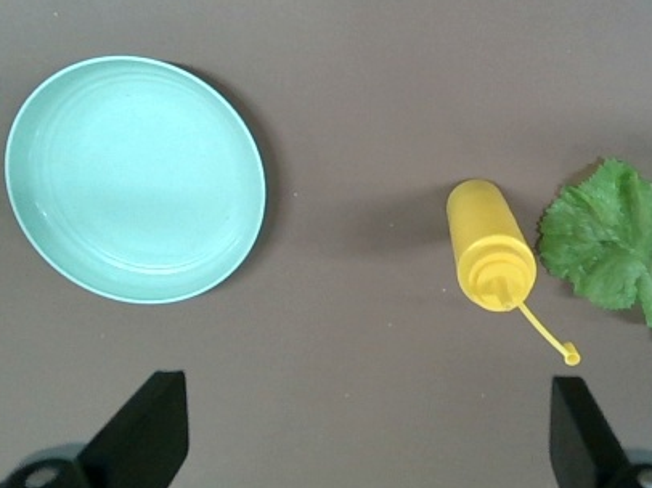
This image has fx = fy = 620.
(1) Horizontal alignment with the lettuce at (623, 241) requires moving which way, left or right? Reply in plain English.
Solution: I'd say right.
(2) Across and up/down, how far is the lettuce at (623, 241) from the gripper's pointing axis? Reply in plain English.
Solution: Go 184 mm right and 44 mm down.
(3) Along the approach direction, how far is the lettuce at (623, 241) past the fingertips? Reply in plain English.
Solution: 337 mm along the approach axis.
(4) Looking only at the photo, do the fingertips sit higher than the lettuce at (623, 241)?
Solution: No.
